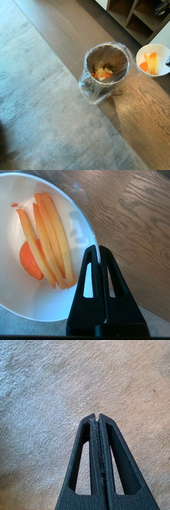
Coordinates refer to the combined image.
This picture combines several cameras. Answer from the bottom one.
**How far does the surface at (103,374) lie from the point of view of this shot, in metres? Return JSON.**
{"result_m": 0.670}

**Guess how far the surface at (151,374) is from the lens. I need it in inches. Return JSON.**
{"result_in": 26.7}

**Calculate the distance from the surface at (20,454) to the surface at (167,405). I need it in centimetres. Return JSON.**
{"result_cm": 42.9}

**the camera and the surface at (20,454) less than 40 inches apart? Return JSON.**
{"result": true}

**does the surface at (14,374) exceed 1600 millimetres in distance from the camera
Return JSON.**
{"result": false}

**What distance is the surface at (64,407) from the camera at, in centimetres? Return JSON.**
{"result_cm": 65.7}

